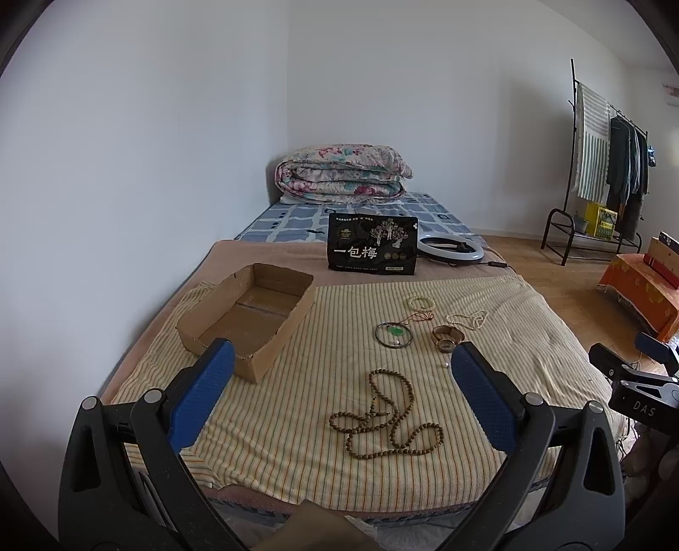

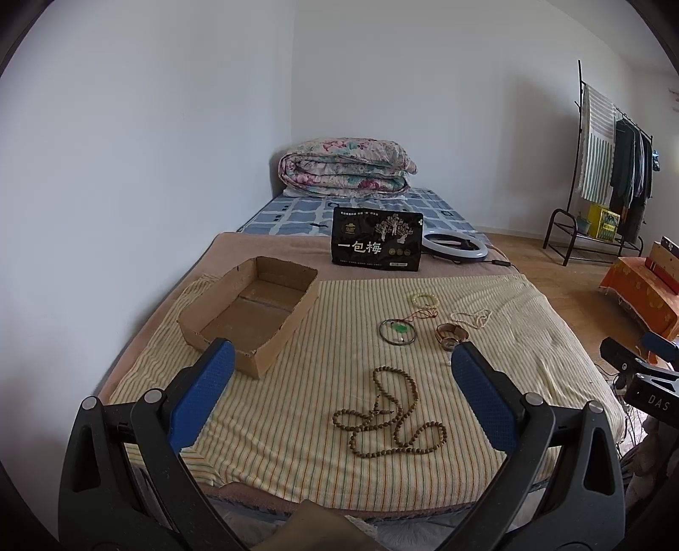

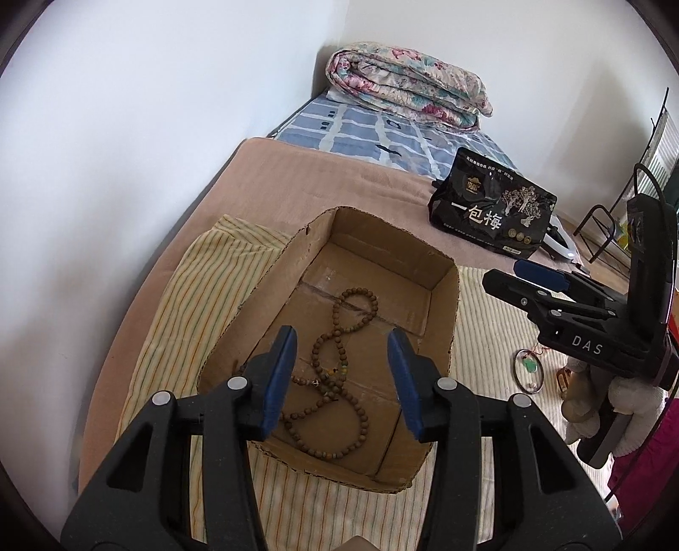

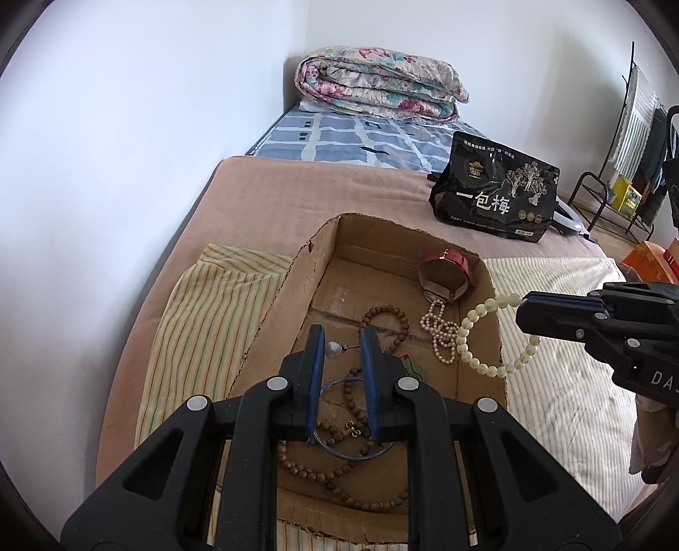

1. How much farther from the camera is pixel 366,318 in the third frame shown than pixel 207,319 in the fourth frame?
5.3 cm
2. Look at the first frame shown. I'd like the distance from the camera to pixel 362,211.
128.3 cm
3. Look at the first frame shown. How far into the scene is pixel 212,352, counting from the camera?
9.5 cm
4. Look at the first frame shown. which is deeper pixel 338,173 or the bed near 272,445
pixel 338,173
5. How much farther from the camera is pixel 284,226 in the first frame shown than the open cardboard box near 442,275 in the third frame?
76.3 cm
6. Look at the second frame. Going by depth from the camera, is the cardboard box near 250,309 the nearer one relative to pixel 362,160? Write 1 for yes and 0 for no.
1
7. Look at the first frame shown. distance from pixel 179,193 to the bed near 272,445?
64.0 cm
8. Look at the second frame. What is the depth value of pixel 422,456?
25.7 cm
